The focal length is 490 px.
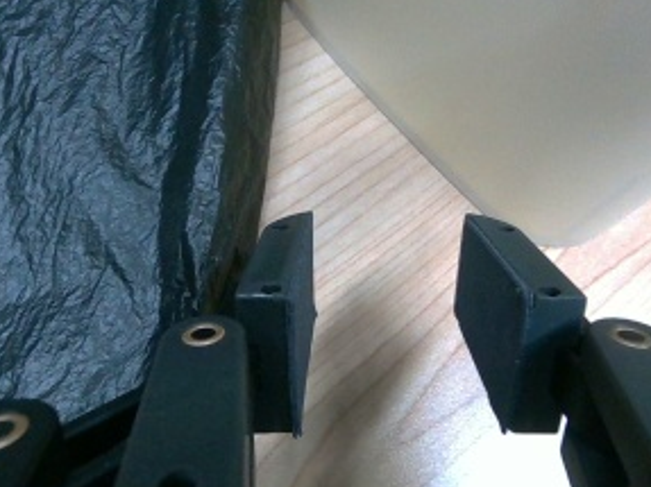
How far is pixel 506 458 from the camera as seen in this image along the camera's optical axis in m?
0.11

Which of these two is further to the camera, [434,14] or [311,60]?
[311,60]

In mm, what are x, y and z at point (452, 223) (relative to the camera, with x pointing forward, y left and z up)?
(138, -36, 6)

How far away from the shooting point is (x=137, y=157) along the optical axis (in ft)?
0.43

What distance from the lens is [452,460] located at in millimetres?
111

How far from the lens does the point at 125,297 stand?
11.8 centimetres

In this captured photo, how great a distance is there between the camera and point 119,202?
12.6 cm

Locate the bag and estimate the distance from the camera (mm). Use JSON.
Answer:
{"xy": [32, 173], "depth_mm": 127}

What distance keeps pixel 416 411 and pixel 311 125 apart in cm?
8.5

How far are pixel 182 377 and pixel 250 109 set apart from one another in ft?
0.29

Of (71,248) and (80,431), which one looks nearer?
(80,431)

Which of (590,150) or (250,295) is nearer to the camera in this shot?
(250,295)

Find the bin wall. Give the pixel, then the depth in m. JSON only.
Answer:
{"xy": [565, 82], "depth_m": 0.099}

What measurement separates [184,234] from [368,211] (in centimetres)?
5.0

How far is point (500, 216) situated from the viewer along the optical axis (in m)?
0.14

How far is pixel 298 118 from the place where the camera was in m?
0.15

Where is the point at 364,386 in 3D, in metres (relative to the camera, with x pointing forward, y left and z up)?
(0.116, -0.009, -0.034)

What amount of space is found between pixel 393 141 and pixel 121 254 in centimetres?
8.2

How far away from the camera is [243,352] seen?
68 mm
